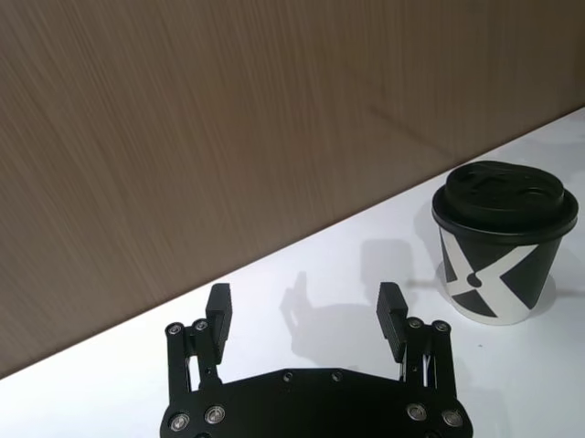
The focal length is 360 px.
Query: Please report the distance between the lens and the spot at pixel (539, 151). Use centimetres.
Result: 50.7
Query: Report the depth value at the spot at pixel (327, 97). Use centimetres.
Result: 38.3
Query: Estimate depth: the spot at pixel (8, 213). Use centimetres.
Result: 28.9
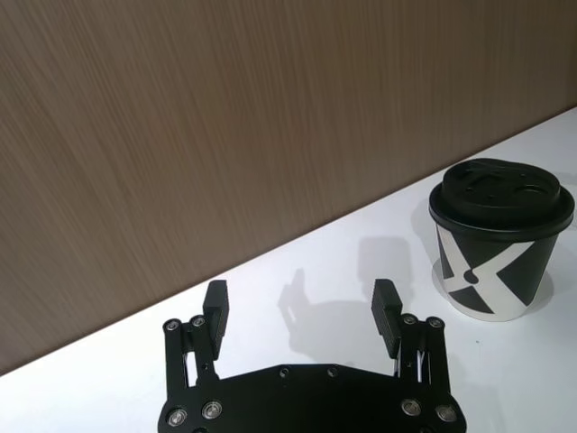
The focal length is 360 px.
Query: Please report the distance between the lens and the spot at pixel (402, 338). Use centimetres.
Result: 13.3
Query: Report the depth value at the spot at pixel (292, 116). Use centimetres.
Result: 37.4
Query: Estimate depth: the spot at pixel (77, 258). Use centimetres.
Result: 33.0
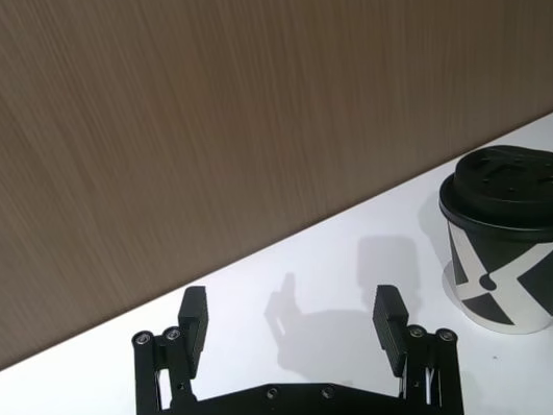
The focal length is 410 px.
Query: Please report the distance between the lens and the spot at pixel (173, 205). Use centimetres.
Result: 36.7
Query: Report the depth value at the spot at pixel (73, 59). Use centimetres.
Result: 29.0
Query: Estimate depth: the spot at pixel (137, 127). Use centimetres.
Result: 32.7
